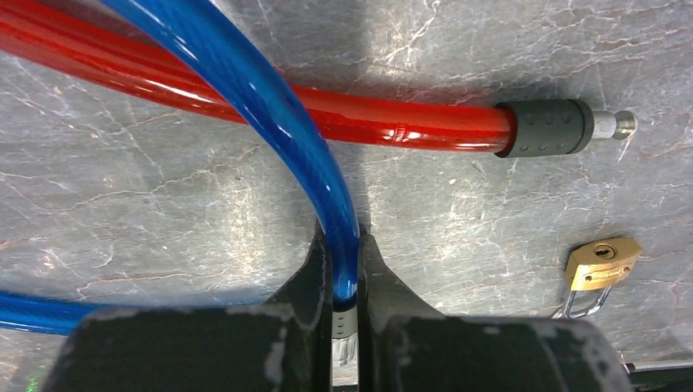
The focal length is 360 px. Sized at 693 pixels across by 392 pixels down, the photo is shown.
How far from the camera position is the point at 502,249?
0.557 ft

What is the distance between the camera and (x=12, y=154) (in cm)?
10.5

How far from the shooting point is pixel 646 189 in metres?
0.149

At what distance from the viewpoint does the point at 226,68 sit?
0.246ft

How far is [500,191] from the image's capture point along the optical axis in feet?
0.461

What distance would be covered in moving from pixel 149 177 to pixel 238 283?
0.069 m

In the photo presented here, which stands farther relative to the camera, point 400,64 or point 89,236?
point 89,236

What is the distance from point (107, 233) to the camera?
0.133 metres

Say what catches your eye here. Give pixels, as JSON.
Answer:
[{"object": "red cable", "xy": [368, 118]}, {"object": "blue cable", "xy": [278, 115]}]

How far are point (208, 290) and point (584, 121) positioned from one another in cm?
16.6

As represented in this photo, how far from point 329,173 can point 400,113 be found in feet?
0.086

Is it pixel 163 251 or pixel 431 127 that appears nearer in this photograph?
pixel 431 127

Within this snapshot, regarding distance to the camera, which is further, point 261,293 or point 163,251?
point 261,293

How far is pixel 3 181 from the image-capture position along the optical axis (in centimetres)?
11.2

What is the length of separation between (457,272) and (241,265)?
0.345 feet

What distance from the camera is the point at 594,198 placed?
0.150 meters

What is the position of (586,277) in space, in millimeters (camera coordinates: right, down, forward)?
(117, 40, 175)

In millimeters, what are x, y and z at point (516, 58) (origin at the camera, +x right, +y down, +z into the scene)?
(47, -40, 101)
